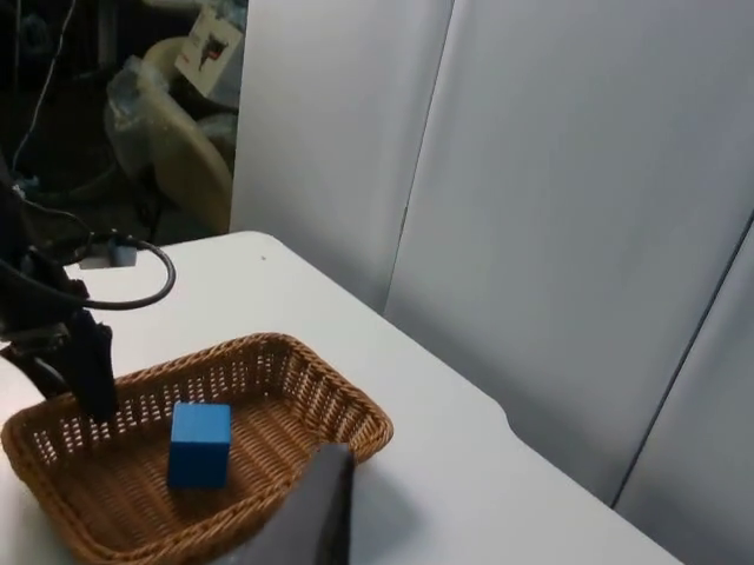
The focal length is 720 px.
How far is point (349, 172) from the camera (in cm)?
103.0
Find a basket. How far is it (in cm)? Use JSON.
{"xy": [355, 414], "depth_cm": 70.6}
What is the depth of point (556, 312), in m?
0.825
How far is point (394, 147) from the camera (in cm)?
95.7
